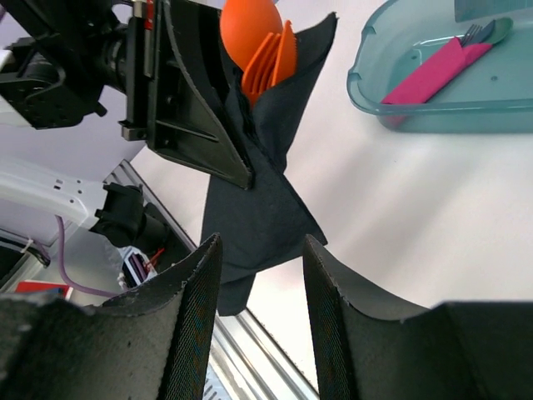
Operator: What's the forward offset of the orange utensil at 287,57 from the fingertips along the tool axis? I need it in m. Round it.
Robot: About 0.08 m
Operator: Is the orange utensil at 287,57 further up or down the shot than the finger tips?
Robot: Up
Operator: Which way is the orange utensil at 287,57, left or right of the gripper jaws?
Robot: Right
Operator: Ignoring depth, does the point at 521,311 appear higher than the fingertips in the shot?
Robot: No
